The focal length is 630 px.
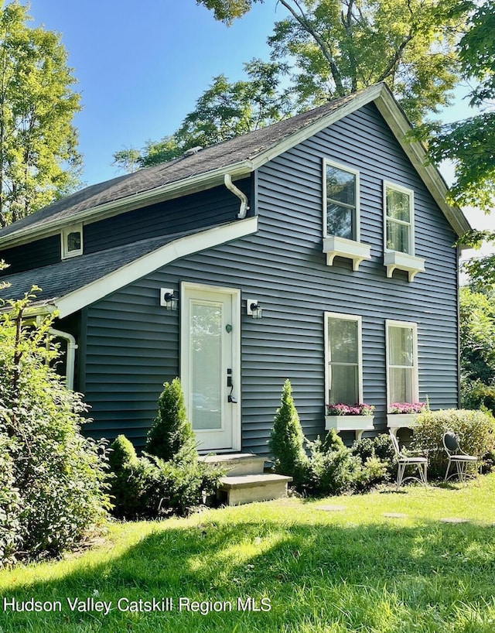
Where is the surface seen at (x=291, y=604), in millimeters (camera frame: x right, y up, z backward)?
(259, -1706, -3744)

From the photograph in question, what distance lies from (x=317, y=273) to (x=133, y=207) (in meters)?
3.40

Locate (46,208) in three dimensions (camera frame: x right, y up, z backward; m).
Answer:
(-5.37, 2.88, -16.86)

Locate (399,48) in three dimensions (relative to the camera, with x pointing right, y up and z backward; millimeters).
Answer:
(5349, 9433, -22250)

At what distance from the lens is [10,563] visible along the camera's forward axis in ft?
15.6

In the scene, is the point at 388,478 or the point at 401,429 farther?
the point at 401,429

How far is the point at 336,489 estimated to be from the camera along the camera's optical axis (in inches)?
338

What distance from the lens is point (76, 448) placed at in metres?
5.59

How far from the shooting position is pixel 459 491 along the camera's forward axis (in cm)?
905

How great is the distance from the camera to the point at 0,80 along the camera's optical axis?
77.2ft

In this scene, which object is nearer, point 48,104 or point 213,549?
point 213,549

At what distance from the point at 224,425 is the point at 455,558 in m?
4.58

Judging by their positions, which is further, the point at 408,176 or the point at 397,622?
the point at 408,176

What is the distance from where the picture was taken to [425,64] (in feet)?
76.7

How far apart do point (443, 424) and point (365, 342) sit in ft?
6.57

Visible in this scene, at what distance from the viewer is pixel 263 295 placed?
9680 millimetres

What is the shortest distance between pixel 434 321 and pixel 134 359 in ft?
26.1

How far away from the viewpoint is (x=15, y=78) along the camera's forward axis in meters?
23.5

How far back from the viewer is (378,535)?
18.6ft

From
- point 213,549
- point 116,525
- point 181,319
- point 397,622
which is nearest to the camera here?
point 397,622

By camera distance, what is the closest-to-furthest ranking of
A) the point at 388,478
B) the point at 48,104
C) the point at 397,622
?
1. the point at 397,622
2. the point at 388,478
3. the point at 48,104

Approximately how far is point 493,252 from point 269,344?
4062 mm

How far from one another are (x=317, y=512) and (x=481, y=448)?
5190mm
